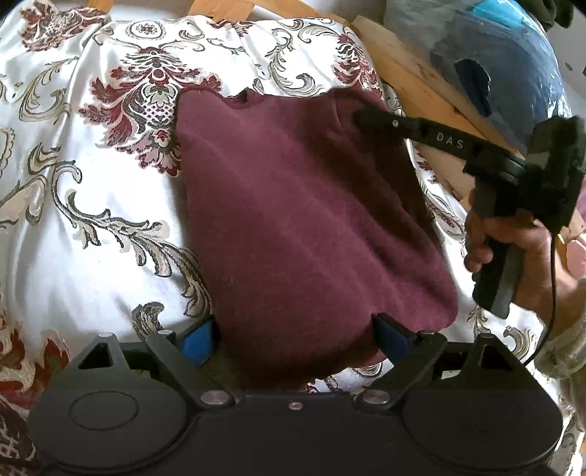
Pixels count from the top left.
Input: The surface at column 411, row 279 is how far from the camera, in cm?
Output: 20.2 centimetres
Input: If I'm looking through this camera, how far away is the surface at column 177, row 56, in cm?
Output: 24.7 centimetres
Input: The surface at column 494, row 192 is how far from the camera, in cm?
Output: 17.1 centimetres
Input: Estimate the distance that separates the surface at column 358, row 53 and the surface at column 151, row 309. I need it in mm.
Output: 493 millimetres
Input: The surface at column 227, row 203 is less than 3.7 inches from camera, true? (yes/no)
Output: no
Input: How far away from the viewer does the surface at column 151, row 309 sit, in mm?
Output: 138 millimetres
